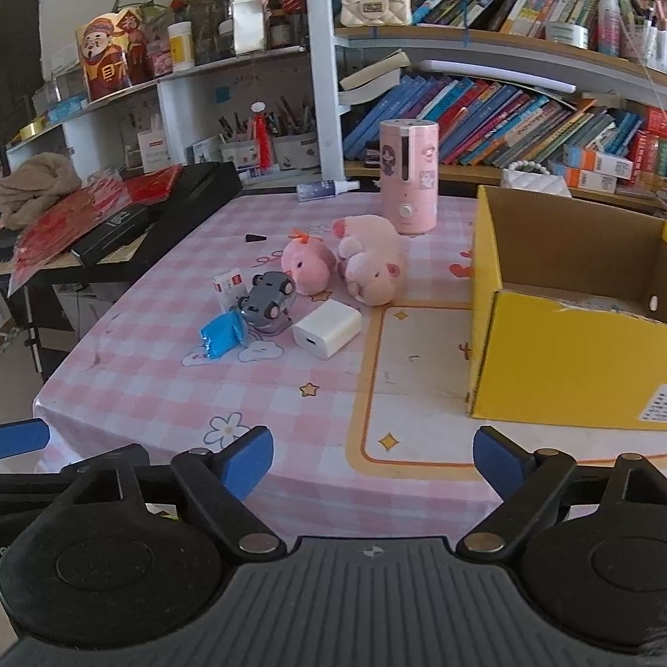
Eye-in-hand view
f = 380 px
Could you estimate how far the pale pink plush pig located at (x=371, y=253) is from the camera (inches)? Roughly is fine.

Looks like 15 in.

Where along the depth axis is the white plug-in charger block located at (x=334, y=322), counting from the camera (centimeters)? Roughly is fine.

Depth: 35 cm.

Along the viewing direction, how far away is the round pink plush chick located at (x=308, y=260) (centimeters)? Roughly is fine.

Looks like 41 cm.

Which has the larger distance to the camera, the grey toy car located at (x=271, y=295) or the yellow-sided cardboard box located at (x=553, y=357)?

the grey toy car

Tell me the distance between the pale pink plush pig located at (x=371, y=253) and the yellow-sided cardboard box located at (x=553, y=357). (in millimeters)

Somewhere around 216 mm.

